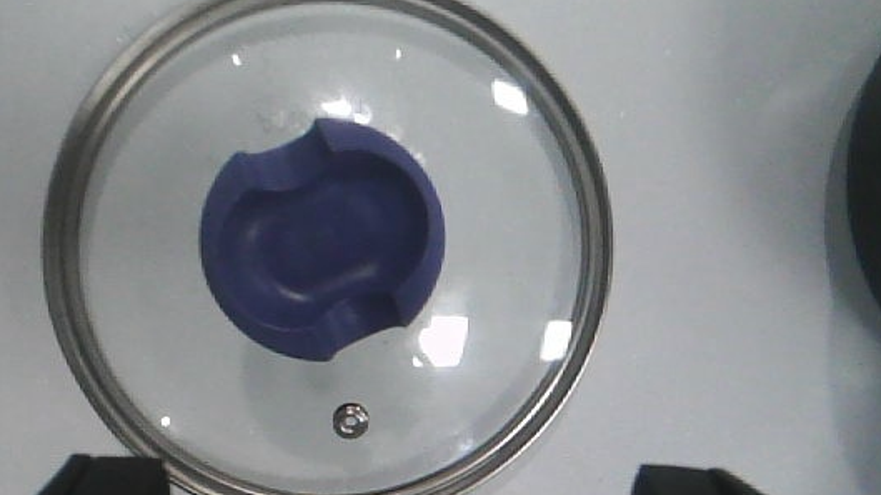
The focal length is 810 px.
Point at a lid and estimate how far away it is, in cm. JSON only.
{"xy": [327, 227], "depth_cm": 21.3}
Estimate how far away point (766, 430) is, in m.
0.266
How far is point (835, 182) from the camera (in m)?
0.264
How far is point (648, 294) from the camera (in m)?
0.265
